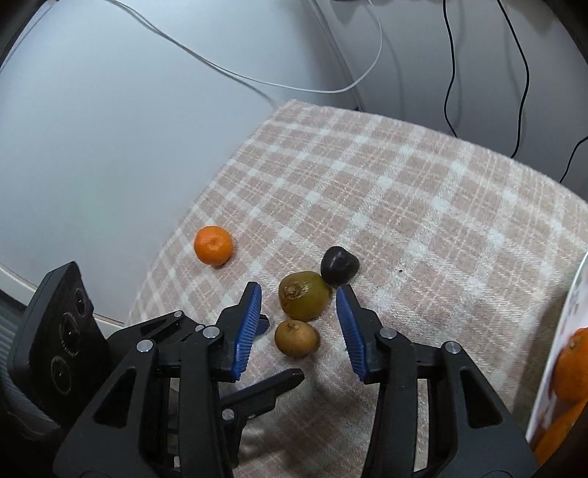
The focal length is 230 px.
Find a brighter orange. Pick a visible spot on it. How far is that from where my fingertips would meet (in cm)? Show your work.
Where the fingertips would meet: at (297, 294), depth ≈ 12.9 cm
Brighter orange: at (213, 243), depth ≈ 19.1 cm
Forward = object depth - fingertip depth = 19.1 - 12.9 = 6.2 cm
Right of the fingertips ≈ -7.4 cm
Down from the fingertips ≈ -2.7 cm
Distance = sqrt(forward^2 + right^2 + down^2) = sqrt(6.2^2 + (-7.4)^2 + (-2.7)^2) = 10.0 cm
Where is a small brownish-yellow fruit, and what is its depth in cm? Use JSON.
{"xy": [297, 339], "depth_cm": 12.4}
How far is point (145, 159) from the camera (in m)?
0.22
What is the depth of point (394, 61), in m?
0.27
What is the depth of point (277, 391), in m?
0.10
